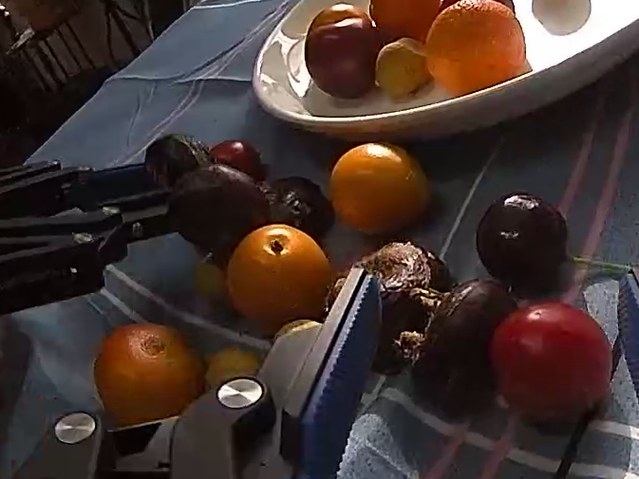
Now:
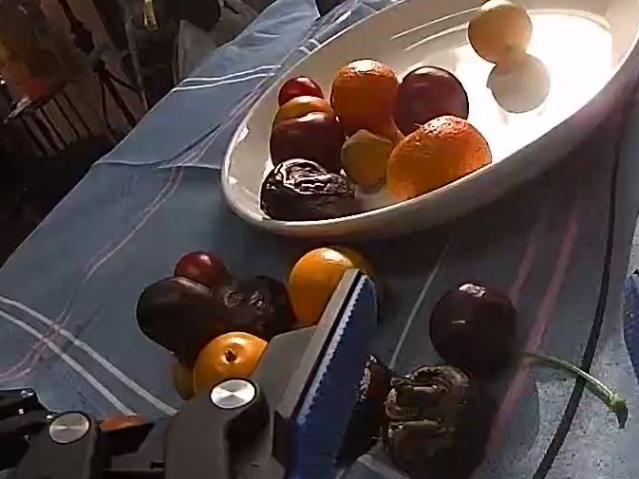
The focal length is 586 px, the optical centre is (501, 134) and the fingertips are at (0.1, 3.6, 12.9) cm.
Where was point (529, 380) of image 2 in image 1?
[585, 284]
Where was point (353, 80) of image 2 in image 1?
out of view
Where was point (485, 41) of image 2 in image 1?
out of view
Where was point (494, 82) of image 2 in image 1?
[538, 0]
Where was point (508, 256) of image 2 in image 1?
[558, 164]
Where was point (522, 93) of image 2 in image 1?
[566, 13]
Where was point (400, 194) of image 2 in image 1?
[446, 93]
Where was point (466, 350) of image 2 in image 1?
[515, 260]
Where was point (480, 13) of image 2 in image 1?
out of view
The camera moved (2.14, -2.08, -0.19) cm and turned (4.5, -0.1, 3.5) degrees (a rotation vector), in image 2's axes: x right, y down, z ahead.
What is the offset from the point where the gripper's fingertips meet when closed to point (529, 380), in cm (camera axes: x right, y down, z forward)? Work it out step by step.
Match in image 1: (585, 284)
Lens distortion: noticeable, but triangulation still works here
With the camera's turn undone = (585, 284) rotated by (-4.5, 0.1, -3.5) degrees = (599, 329)
Shift in x = 599 - 529 = 70 px
Pixels from centre = 599 - 501 = 98 px
Depth = (focal length * move right - pixels from centre * move ahead) / shift = (586 * 2.14 - 98 * (-0.19)) / 70 = (1254.04 - (-18.62)) / 70 = 1272.66 / 70 = 18.2 cm
Right of the camera ≈ 0.9 cm
Down from the camera ≈ 8.1 cm
Offset = (right, down, depth) - fingertips = (0.9, 8.1, 18.2) - (0.1, 3.6, 12.9) = (0.8, 4.5, 5.3) cm
Between the fingers? no
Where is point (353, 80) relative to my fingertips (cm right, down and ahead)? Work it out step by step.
Match in image 1: out of view, so can't triangulate
Depth by eye ≈ 30.2 cm
Right of the camera ≈ -7.8 cm
Down from the camera ≈ -2.9 cm
Offset = (right, down, depth) - fingertips = (-7.8, -2.9, 30.2) - (0.1, 3.6, 12.9) = (-7.9, -6.5, 17.3) cm
Between the fingers? no
